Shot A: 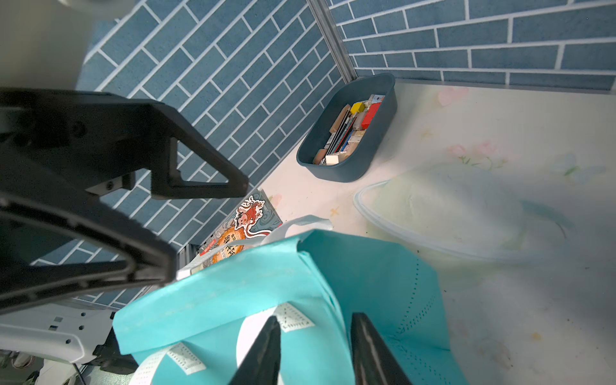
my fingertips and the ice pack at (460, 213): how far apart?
0.293 metres.
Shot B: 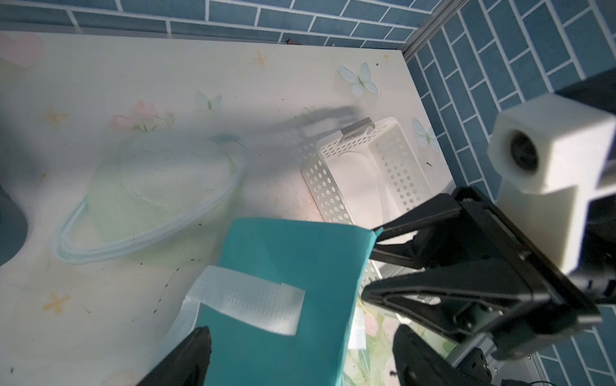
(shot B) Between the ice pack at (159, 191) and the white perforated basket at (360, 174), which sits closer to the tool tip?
The ice pack.
